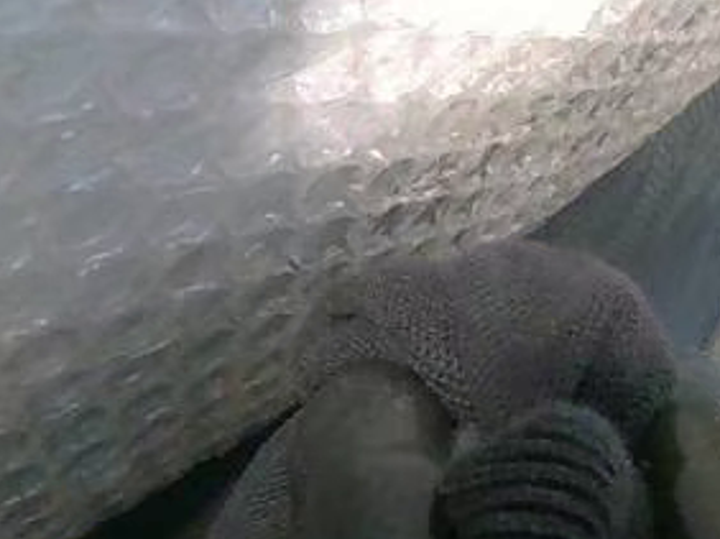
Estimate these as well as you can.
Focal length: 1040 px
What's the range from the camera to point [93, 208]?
8.6 cm
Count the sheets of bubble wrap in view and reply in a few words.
One sheet.
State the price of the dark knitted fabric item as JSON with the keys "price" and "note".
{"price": null, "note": "The price can't be told from the photo."}
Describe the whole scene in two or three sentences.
A sheet of translucent, bumpy plastic wrap fills much of the view, with bright light shining on its upper part. In front of it, near the bottom, is a bunched dark knitted fabric item with a ribbed part. The image is close-up and rather blurry.
